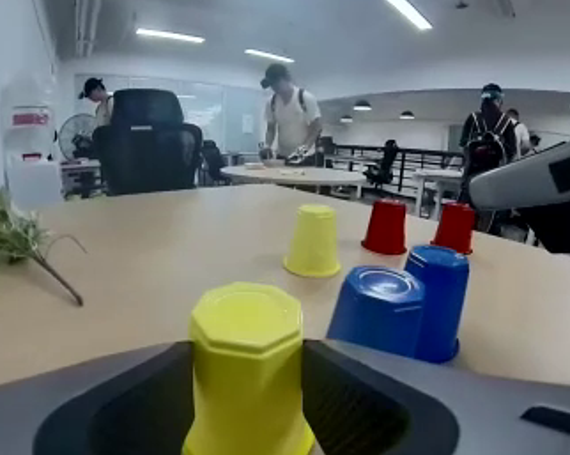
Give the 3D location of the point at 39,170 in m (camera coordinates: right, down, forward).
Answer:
(-1.278, -0.285, 1.042)

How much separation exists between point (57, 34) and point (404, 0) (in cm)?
517.8

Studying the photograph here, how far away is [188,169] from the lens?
118.9 centimetres

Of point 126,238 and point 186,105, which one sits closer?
point 126,238

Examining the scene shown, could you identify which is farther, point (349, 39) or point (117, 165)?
point (349, 39)

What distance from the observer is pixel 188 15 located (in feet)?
13.19

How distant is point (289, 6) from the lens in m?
4.00

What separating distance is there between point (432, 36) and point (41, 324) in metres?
5.95

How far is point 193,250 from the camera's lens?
38.0 centimetres

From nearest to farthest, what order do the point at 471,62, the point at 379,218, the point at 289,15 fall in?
the point at 379,218, the point at 471,62, the point at 289,15

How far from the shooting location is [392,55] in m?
4.52

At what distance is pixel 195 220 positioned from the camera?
1.744ft

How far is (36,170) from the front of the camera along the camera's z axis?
40.45 inches

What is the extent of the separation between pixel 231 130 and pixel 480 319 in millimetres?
5905

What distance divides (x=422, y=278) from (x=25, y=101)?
1725mm

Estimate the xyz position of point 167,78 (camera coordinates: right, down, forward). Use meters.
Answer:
(-2.256, -2.917, 4.438)

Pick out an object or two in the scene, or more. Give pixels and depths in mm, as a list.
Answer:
- upturned yellow cup [246, 377]: 101 mm

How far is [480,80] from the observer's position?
3.75 m
